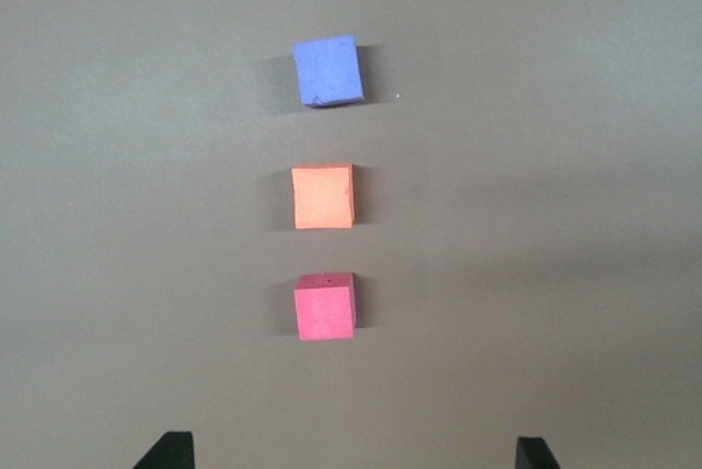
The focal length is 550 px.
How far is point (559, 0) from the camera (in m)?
0.58
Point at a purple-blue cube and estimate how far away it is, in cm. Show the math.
Pixel: (327, 61)
Opposite edges: (323, 40), (333, 104)
Apparent size = sqrt((333 - 323)^2 + (104 - 40)^2) = 65 px
Actual size ≈ 6.1 cm
Distance from the camera = focal length * actual size / apparent size = 550 * 6.1 / 65 = 51.6 cm
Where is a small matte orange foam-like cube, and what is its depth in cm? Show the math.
Pixel: (324, 188)
Opposite edges: (321, 165), (324, 226)
Apparent size = sqrt((324 - 321)^2 + (226 - 165)^2) = 61 px
Actual size ≈ 6.4 cm
Distance from the camera = focal length * actual size / apparent size = 550 * 6.4 / 61 = 57.7 cm
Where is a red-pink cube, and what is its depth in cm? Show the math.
Pixel: (324, 296)
Opposite edges: (323, 273), (326, 338)
Apparent size = sqrt((326 - 323)^2 + (338 - 273)^2) = 65 px
Actual size ≈ 7.4 cm
Distance from the camera = focal length * actual size / apparent size = 550 * 7.4 / 65 = 62.6 cm
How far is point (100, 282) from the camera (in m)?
0.64
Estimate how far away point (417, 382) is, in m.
0.68
